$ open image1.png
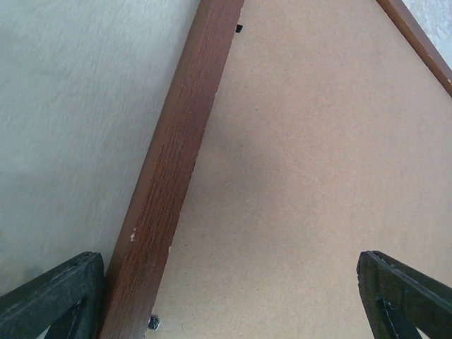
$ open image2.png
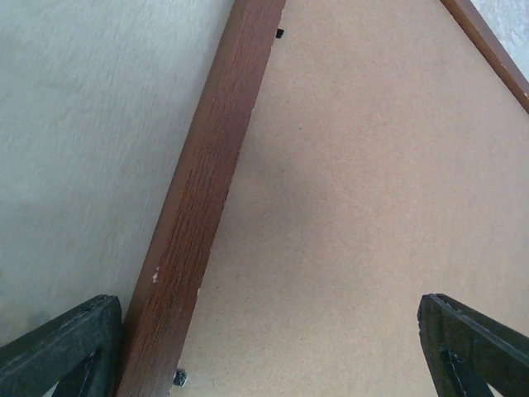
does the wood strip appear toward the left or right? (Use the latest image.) left
